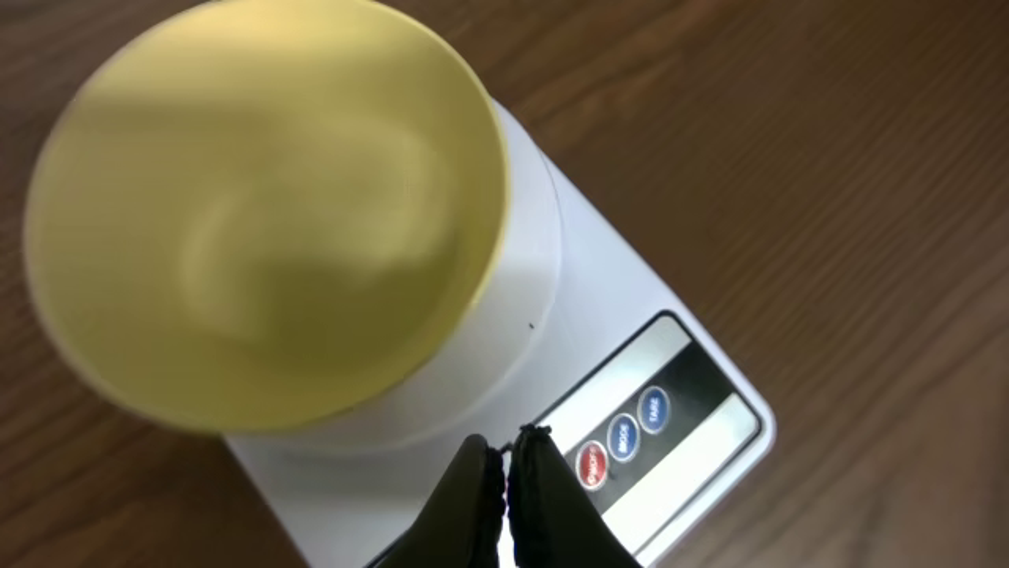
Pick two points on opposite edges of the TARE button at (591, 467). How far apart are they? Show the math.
Real size ≈ 1.6 cm
Opposite edges: (591, 440), (591, 489)
Apparent size = 489 - 440 = 49 px
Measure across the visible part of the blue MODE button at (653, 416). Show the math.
Real size ≈ 1.6 cm
Opposite edges: (653, 387), (653, 434)
Apparent size = 434 - 387 = 47 px
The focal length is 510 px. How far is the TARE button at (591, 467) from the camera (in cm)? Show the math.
Distance from the camera = focal length · real size / apparent size = 510 · 1.6 / 49 = 16.7 cm
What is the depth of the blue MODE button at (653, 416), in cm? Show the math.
Distance from the camera = focal length · real size / apparent size = 510 · 1.6 / 47 = 17.4 cm
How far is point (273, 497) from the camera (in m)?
0.163
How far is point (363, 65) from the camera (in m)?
0.157
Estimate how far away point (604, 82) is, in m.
0.236
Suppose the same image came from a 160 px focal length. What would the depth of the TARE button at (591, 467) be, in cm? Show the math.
Distance from the camera = focal length · real size / apparent size = 160 · 1.6 / 49 = 5.2 cm
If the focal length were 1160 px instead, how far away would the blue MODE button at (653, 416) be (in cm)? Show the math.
Distance from the camera = focal length · real size / apparent size = 1160 · 1.6 / 47 = 39.5 cm
